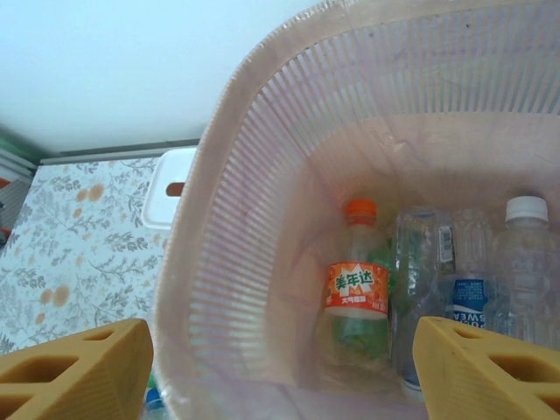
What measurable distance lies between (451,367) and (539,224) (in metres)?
0.275

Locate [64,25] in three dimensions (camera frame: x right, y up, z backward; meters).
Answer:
(-0.278, 0.235, -0.438)

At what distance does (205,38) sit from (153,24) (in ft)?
0.206

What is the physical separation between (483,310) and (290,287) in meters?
0.182

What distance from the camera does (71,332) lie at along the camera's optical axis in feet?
1.895

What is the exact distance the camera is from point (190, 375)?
149mm

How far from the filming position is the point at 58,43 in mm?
473

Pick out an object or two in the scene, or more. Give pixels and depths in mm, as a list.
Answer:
- white-capped bottle (524, 254): 274 mm
- orange-capped bottle (357, 290): 304 mm

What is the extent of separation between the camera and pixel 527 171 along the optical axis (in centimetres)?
27.3

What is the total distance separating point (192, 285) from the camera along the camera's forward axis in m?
0.177

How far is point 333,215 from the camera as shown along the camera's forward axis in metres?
0.346

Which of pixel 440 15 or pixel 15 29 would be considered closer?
pixel 440 15

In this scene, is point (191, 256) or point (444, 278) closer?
point (191, 256)

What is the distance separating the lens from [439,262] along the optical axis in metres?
0.300

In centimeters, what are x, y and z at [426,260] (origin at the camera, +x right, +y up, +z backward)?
(12.8, -4.5, -30.2)

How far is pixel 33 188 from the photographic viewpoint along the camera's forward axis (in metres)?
0.775

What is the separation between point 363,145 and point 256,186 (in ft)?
0.370

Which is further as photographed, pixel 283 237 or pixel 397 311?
pixel 397 311
